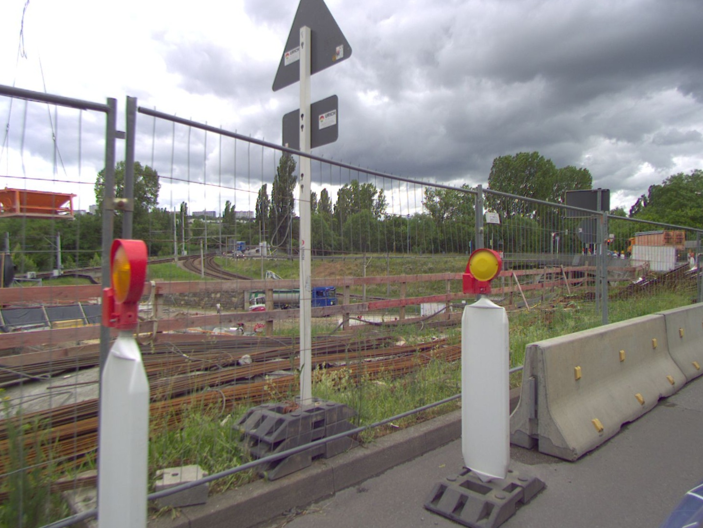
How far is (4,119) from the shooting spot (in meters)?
1.77

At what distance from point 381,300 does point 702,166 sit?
91482 mm

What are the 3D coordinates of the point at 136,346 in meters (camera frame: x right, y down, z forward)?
(-14.17, 5.20, 30.77)

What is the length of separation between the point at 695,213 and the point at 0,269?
94.6m

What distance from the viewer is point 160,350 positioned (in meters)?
35.8

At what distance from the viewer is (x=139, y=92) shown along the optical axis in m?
2.16

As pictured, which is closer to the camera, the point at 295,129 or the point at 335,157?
the point at 335,157

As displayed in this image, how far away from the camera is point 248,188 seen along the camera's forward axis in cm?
257

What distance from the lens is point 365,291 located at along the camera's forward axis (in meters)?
3.36

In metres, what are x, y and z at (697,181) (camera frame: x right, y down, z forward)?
(54.25, -12.46, 79.92)

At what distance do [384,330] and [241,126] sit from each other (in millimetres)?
6584

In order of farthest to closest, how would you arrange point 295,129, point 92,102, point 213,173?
point 295,129
point 213,173
point 92,102

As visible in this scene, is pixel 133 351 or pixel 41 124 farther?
pixel 133 351

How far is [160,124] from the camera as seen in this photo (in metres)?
2.10

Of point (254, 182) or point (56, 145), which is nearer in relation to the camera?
point (254, 182)

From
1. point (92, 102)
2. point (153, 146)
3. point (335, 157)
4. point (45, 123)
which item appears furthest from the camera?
point (335, 157)

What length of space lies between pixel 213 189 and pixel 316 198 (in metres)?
1.14

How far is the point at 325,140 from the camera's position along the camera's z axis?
3510 millimetres

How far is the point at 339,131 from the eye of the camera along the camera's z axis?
337cm

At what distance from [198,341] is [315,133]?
3675 cm

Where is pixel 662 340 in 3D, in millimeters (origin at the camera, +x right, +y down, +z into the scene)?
(3593, 856, 5916)

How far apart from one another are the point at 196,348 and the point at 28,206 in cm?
1659

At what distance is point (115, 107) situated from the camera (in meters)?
2.05
